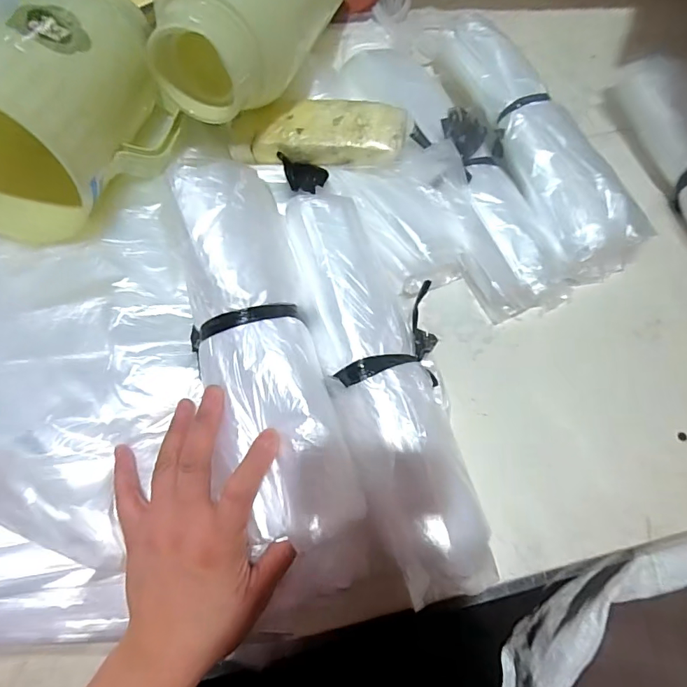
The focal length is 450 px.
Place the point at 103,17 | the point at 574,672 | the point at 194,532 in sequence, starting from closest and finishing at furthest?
the point at 194,532
the point at 574,672
the point at 103,17

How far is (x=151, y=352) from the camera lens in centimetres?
35.9

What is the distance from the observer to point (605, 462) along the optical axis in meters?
0.385

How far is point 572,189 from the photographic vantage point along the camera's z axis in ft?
1.364

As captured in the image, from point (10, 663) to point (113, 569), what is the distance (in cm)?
10.9

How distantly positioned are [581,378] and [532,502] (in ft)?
0.403

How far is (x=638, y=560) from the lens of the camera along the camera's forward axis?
1.177ft

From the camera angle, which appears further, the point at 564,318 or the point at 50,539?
the point at 564,318

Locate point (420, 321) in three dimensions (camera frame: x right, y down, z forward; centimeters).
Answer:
(7.3, -2.1, 42.6)

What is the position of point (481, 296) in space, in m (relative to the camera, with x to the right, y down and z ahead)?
(0.132, -0.045, 0.432)

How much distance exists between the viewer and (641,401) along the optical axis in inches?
15.81

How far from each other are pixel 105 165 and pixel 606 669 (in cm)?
61.6

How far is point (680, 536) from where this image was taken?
1.186ft

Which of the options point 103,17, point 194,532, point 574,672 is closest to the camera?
point 194,532

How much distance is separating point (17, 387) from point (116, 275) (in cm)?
11.4

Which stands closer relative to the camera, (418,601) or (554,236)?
(418,601)

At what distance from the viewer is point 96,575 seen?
1.025ft

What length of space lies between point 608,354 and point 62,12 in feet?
1.786

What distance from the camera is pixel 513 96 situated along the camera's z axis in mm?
466

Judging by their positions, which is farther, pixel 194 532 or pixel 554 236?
pixel 554 236

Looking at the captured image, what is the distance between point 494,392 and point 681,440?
0.521 feet

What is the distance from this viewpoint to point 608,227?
0.397 meters

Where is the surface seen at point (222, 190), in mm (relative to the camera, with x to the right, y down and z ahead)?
(-94, -119, 353)
